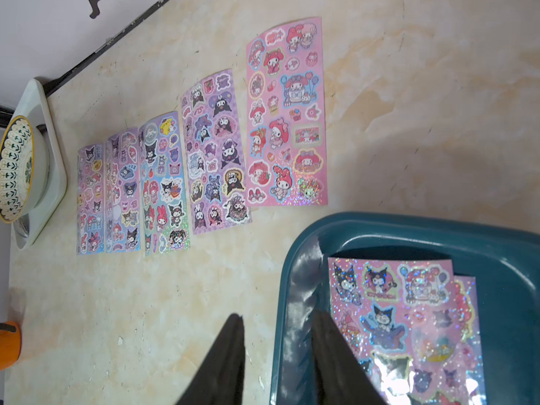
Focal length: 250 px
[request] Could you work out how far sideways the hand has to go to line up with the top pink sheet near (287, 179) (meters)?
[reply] 0.008 to the right
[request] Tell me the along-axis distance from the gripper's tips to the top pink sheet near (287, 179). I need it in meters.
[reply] 0.153
